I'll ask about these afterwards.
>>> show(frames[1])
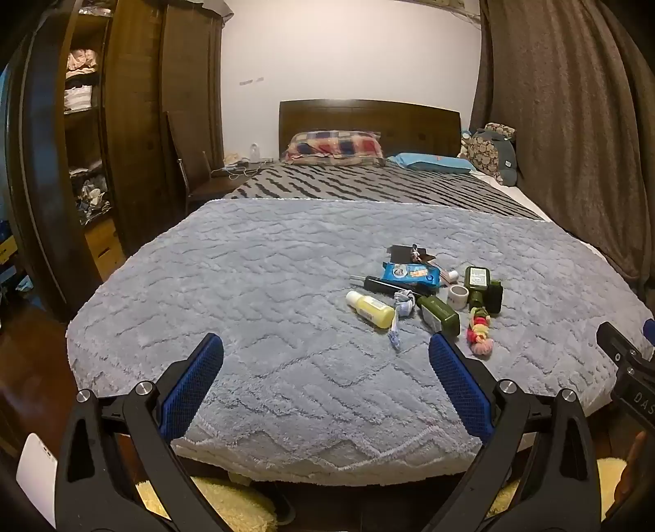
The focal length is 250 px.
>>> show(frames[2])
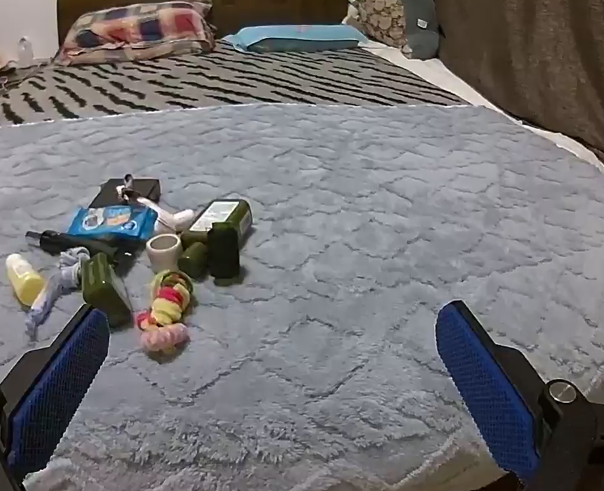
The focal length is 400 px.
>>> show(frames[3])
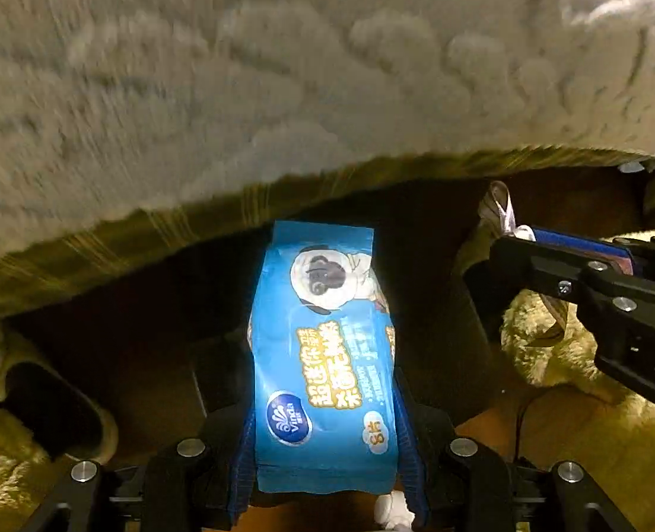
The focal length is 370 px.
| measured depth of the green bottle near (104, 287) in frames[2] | 28 centimeters |
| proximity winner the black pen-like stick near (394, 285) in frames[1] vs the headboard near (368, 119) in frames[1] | the black pen-like stick |
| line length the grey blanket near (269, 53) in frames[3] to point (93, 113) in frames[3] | 4 centimeters |
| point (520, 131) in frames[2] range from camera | 76 centimeters |
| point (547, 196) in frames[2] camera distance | 52 centimeters |
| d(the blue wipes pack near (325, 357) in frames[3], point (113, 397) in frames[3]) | 38 centimeters |
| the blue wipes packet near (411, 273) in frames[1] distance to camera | 42 centimeters |
